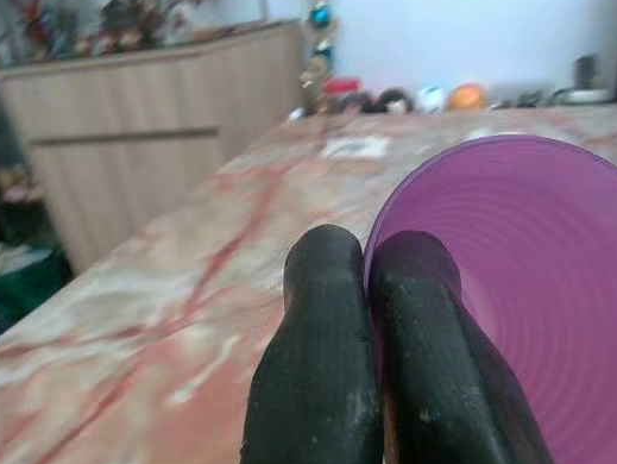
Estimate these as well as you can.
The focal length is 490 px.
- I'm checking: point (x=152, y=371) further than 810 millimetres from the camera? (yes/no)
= no
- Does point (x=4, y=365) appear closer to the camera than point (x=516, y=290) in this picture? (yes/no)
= no
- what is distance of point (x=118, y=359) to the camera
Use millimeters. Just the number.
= 365
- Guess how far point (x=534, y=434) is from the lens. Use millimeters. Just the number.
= 59
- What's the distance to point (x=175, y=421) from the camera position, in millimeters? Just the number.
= 302
